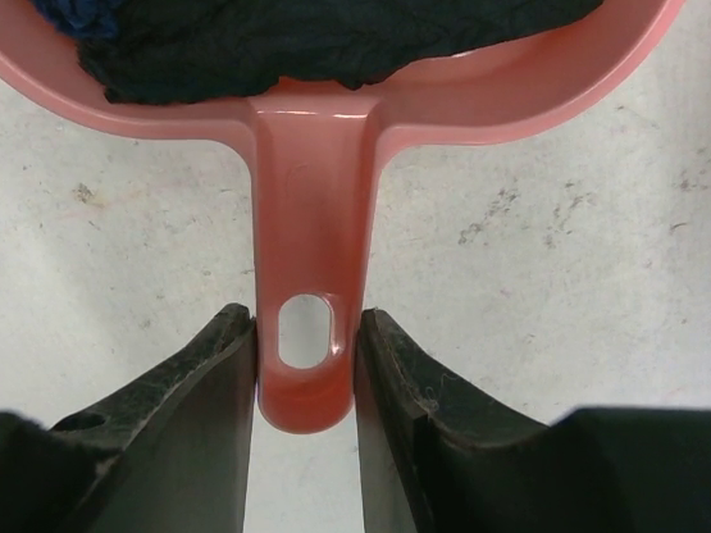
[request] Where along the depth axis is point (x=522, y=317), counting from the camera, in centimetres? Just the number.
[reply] 24.9
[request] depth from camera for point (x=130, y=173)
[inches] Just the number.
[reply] 7.2
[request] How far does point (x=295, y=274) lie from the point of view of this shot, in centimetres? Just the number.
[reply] 12.5
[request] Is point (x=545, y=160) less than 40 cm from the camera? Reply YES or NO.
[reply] YES
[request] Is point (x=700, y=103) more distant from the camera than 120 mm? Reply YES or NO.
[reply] YES
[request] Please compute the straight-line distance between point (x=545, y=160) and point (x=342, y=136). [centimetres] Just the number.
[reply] 12.7
